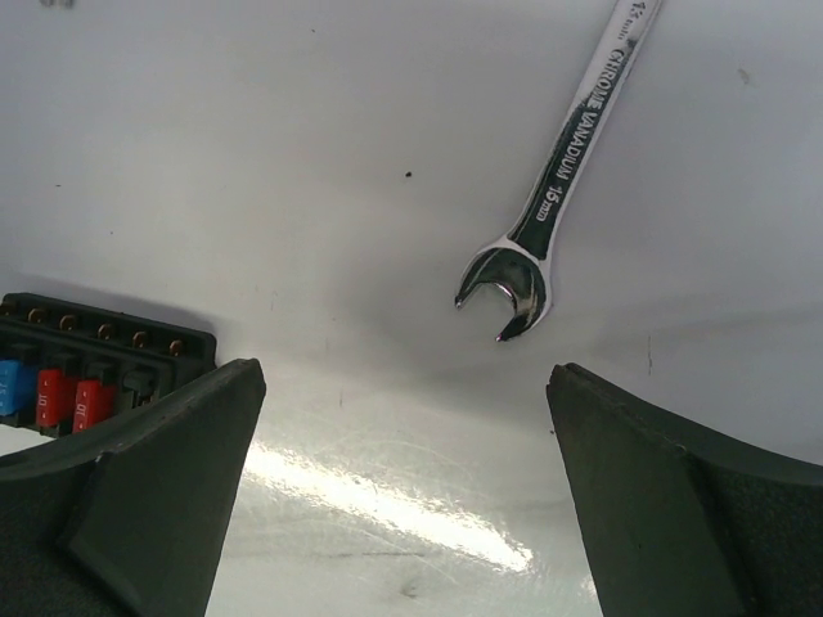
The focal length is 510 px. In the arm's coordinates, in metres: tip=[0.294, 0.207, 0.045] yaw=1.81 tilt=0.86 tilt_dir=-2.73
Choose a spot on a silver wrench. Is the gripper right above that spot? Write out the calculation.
Silver wrench: pixel (516, 262)
Spot straight below the gripper: (418, 359)
Offset right in the image ≈ 0.034 m
Offset up in the image ≈ 0.034 m
Image right, in the arm's axes = (cos(yaw), sin(yaw)) = (cos(1.81), sin(1.81)) = (-0.237, 0.972)
Image up, in the arm's axes = (-sin(yaw), cos(yaw)) = (-0.972, -0.237)
Move = offset right × image right + offset up × image up = 0.034 × (-0.237, 0.972) + 0.034 × (-0.972, -0.237) = (-0.041, 0.025) m
Target = tip + move = (0.294, 0.207) + (-0.041, 0.025) = (0.253, 0.232) m
Distance to move = √((-0.041)² + 0.025²) = 0.048 m
Lined up (within 0.02 m)? 0.048 ≥ 0.02, so no
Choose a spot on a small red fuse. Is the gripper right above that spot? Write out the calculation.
Small red fuse: pixel (95, 397)
Spot straight below the gripper: (418, 359)
Offset right in the image ≈ -0.110 m
Offset up in the image ≈ -0.013 m
Image right, in the arm's axes = (cos(yaw), sin(yaw)) = (cos(1.81), sin(1.81)) = (-0.237, 0.972)
Image up, in the arm's axes = (-sin(yaw), cos(yaw)) = (-0.972, -0.237)
Move = offset right × image right + offset up × image up = -0.110 × (-0.237, 0.972) + (-0.013) × (-0.972, -0.237) = (0.039, -0.104) m
Target = tip + move = (0.294, 0.207) + (0.039, -0.104) = (0.333, 0.103) m
Distance to move = √(0.039² + (-0.104)²) = 0.111 m
Lined up (within 0.02 m)? 0.111 ≥ 0.02, so no
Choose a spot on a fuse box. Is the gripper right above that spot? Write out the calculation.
Fuse box: pixel (81, 365)
Spot straight below the gripper: (418, 359)
Offset right in the image ≈ -0.121 m
Offset up in the image ≈ -0.002 m
Image right, in the arm's axes = (cos(yaw), sin(yaw)) = (cos(1.81), sin(1.81)) = (-0.237, 0.972)
Image up, in the arm's axes = (-sin(yaw), cos(yaw)) = (-0.972, -0.237)
Move = offset right × image right + offset up × image up = -0.121 × (-0.237, 0.972) + (-0.002) × (-0.972, -0.237) = (0.031, -0.117) m
Target = tip + move = (0.294, 0.207) + (0.031, -0.117) = (0.325, 0.090) m
Distance to move = √(0.031² + (-0.117)²) = 0.121 m
Lined up (within 0.02 m)? 0.121 ≥ 0.02, so no
